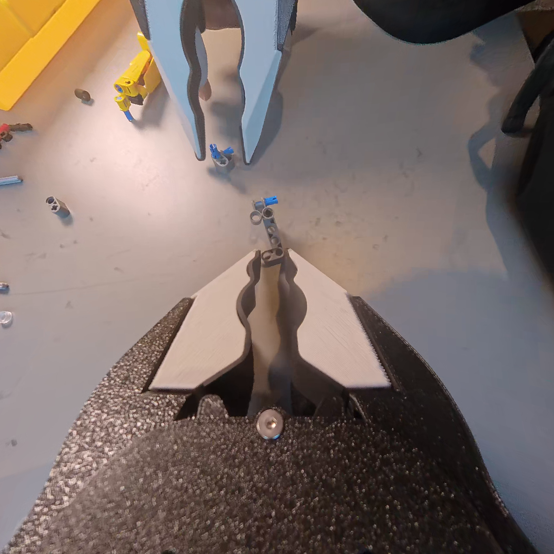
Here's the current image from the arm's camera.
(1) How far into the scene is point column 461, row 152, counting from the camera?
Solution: 17.4cm
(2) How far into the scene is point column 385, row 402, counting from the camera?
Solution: 6.0cm
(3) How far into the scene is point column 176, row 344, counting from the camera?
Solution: 7.5cm
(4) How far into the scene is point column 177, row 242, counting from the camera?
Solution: 16.5cm
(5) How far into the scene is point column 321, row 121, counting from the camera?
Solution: 18.7cm
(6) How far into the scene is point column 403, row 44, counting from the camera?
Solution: 20.4cm
